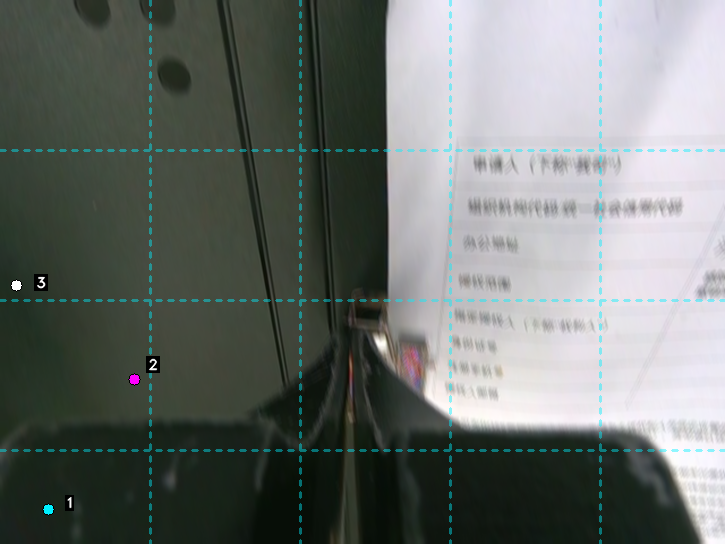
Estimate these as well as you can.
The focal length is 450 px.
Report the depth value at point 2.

approximately 21.9 cm

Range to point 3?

approximately 20.9 cm

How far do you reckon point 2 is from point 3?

approximately 7.0 cm

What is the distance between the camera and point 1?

approximately 3.0 cm

